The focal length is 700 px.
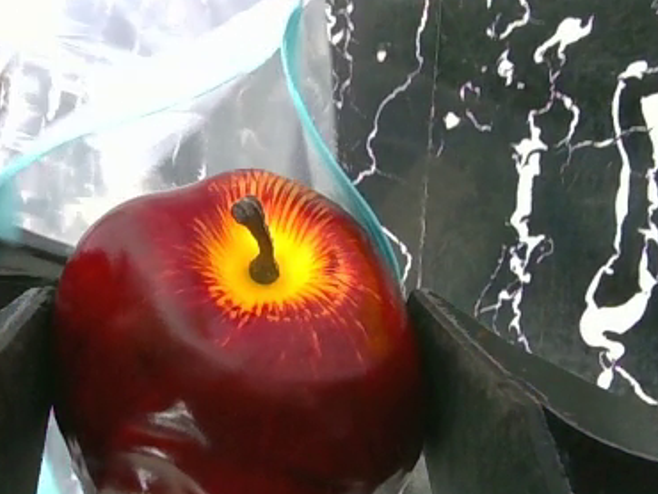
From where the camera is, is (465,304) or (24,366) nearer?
(24,366)

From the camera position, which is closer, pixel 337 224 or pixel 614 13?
pixel 337 224

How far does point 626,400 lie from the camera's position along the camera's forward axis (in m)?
0.095

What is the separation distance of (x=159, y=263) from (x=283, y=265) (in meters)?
0.022

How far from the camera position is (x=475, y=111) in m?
0.297

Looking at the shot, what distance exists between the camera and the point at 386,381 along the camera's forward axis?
0.119 metres

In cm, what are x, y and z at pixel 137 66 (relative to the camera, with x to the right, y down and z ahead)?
(-11.9, -11.3, 42.0)

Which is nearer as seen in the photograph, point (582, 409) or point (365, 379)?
point (582, 409)

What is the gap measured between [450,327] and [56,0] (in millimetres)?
461

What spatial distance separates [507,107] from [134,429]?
0.732 feet

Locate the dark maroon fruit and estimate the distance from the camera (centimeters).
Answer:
(237, 370), 10.9 centimeters

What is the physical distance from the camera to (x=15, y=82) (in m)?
0.511

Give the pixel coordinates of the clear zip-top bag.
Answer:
(176, 80)

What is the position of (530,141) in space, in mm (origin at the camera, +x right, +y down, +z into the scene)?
(78, -42, 283)

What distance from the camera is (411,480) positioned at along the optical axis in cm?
30.5

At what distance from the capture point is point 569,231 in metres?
0.273

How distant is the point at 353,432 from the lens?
4.45 inches

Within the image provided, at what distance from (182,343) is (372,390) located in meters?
0.032

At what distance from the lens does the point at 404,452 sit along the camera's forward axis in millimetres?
124
